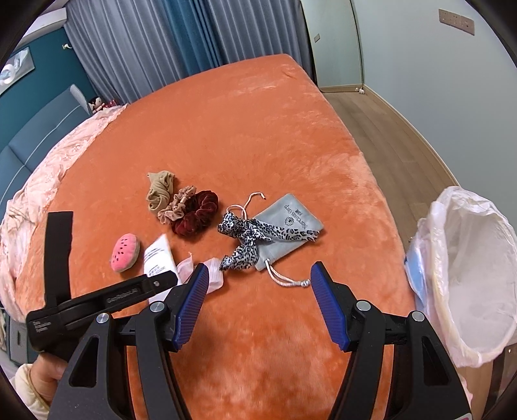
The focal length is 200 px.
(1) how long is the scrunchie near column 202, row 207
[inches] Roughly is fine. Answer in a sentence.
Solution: The object referred to as the scrunchie near column 202, row 207 is roughly 3 inches long.
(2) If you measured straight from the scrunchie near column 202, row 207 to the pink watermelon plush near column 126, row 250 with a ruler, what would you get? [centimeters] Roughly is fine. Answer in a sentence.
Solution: Taking depth into account, the scrunchie near column 202, row 207 and the pink watermelon plush near column 126, row 250 are 14 centimeters apart.
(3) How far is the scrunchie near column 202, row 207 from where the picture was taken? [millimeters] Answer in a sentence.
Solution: The distance from the camera to the scrunchie near column 202, row 207 is 280 millimeters.
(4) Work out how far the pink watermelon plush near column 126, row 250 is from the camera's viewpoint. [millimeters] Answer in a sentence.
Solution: The pink watermelon plush near column 126, row 250 lies at roughly 259 millimeters from the camera.
